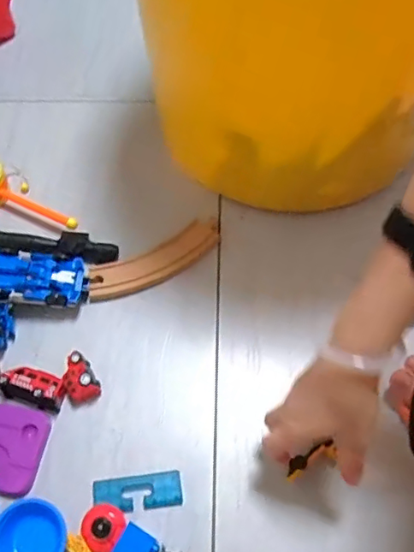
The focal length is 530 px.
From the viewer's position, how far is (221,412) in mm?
535

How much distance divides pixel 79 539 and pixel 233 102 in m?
0.431

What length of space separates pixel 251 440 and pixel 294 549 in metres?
0.103

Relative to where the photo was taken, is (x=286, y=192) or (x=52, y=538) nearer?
(x=52, y=538)

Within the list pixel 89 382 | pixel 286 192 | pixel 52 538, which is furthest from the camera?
pixel 286 192

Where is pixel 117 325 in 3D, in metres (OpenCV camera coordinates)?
(-0.099, 0.055, 0.580)

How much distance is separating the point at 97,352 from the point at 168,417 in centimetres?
10.6

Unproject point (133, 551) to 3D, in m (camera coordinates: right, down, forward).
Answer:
(-0.064, 0.239, 0.445)

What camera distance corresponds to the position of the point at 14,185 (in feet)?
2.266

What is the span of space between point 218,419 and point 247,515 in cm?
9.3

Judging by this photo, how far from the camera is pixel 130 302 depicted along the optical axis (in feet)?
1.950

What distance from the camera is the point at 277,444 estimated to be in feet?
1.459

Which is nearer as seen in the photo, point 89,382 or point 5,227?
point 89,382

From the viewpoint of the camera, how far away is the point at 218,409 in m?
0.536

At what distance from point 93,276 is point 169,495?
253 millimetres

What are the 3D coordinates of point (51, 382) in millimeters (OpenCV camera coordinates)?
(-157, 108, 525)

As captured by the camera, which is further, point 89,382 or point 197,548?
point 89,382

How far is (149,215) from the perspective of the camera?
2.621 ft

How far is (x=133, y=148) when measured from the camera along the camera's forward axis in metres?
0.777

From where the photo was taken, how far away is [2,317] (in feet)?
1.849

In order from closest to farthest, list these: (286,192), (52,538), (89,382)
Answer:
(52,538), (89,382), (286,192)

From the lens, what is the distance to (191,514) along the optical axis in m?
0.485

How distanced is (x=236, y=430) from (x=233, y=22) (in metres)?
0.367
